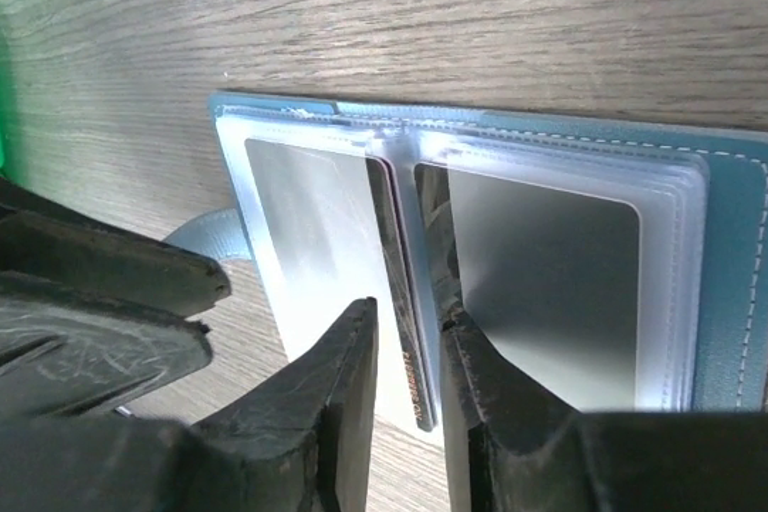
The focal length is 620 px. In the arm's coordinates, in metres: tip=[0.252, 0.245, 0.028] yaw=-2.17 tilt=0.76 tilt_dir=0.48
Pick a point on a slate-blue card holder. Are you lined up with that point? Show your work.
Slate-blue card holder: at (747, 253)
Where the gripper would land, going straight down: (428, 302)
Error right in the image ~ 0.065 m
Error up in the image ~ 0.038 m
Image right, in the arm's axes = (cos(yaw), sin(yaw)) = (cos(-2.17), sin(-2.17)) = (-0.564, -0.826)
Image up, in the arm's axes = (-sin(yaw), cos(yaw)) = (0.826, -0.564)
Move = error right * image right + error up * image up = 0.065 * (-0.564, -0.826) + 0.038 * (0.826, -0.564) = (-0.005, -0.075) m
Goal = tip + move = (0.252, 0.245) + (-0.005, -0.075) = (0.247, 0.170) m
Length of the move = sqrt((-0.005)**2 + (-0.075)**2) = 0.075 m
Lined up (within 0.02 m)? 0.075 >= 0.02, so no
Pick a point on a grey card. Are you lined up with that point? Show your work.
Grey card: at (548, 280)
Where the gripper would land, going straight down: (428, 302)
Error right in the image ~ 0.030 m
Error up in the image ~ 0.019 m
Image right, in the arm's axes = (cos(yaw), sin(yaw)) = (cos(-2.17), sin(-2.17)) = (-0.564, -0.826)
Image up, in the arm's axes = (-sin(yaw), cos(yaw)) = (0.826, -0.564)
Move = error right * image right + error up * image up = 0.030 * (-0.564, -0.826) + 0.019 * (0.826, -0.564) = (-0.001, -0.035) m
Goal = tip + move = (0.252, 0.245) + (-0.001, -0.035) = (0.251, 0.210) m
Length of the move = sqrt((-0.001)**2 + (-0.035)**2) = 0.035 m
Lined up (within 0.02 m)? 0.035 >= 0.02, so no
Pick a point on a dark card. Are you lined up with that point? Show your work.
Dark card: at (395, 238)
Where the gripper would land, going straight down: (428, 302)
Error right in the image ~ -0.011 m
Error up in the image ~ 0.016 m
Image right, in the arm's axes = (cos(yaw), sin(yaw)) = (cos(-2.17), sin(-2.17)) = (-0.564, -0.826)
Image up, in the arm's axes = (-sin(yaw), cos(yaw)) = (0.826, -0.564)
Move = error right * image right + error up * image up = -0.011 * (-0.564, -0.826) + 0.016 * (0.826, -0.564) = (0.019, 0.000) m
Goal = tip + move = (0.252, 0.245) + (0.019, 0.000) = (0.271, 0.245) m
Length of the move = sqrt(0.019**2 + 0.000**2) = 0.019 m
Lined up (within 0.02 m)? 0.019 < 0.02, so yes
